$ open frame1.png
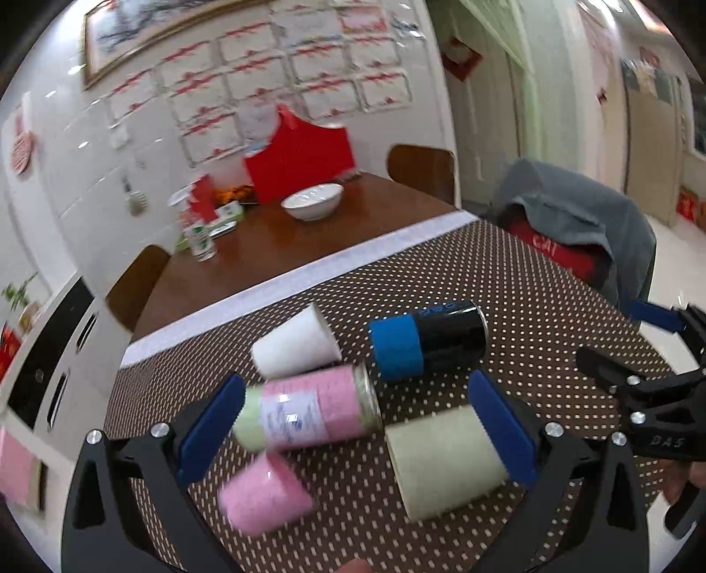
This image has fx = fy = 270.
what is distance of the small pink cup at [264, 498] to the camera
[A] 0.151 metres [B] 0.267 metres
[A]
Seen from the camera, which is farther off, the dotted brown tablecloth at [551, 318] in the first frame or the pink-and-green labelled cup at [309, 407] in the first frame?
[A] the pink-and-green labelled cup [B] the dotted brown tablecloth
[B]
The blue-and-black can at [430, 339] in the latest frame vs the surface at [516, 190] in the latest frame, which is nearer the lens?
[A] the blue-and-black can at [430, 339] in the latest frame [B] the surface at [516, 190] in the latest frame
[A]
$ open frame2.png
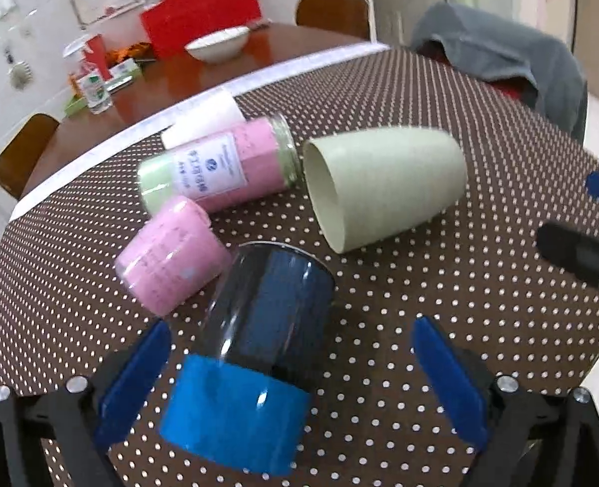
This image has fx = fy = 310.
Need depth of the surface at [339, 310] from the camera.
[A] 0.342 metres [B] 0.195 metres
[B]
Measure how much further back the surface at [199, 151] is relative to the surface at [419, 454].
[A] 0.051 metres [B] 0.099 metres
[B]
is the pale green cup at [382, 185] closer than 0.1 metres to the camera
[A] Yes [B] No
[B]
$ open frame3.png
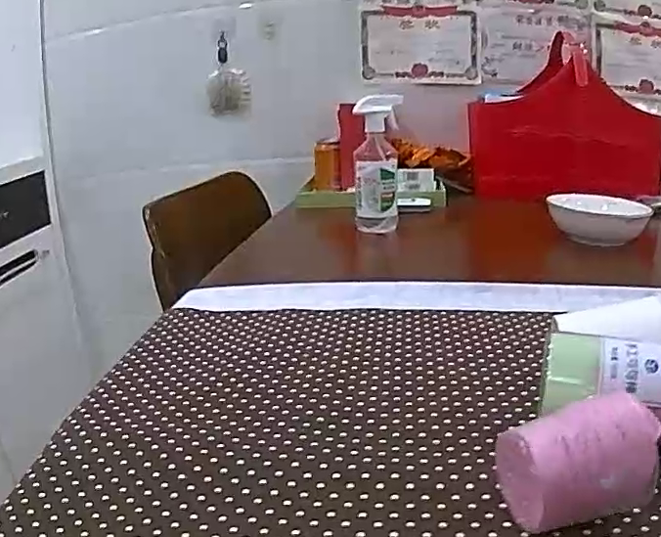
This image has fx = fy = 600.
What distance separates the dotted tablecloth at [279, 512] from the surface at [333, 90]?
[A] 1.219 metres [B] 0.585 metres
[A]
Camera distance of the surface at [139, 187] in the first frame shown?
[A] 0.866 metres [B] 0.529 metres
[A]
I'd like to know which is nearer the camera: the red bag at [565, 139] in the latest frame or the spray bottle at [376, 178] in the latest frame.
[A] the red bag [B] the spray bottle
[B]
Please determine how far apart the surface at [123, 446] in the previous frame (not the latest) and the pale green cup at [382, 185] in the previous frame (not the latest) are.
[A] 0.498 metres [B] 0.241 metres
[B]
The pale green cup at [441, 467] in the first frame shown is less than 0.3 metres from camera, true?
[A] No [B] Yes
[B]
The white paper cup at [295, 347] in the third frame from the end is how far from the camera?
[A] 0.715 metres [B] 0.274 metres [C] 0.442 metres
[B]
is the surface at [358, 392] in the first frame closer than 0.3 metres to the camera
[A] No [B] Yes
[B]
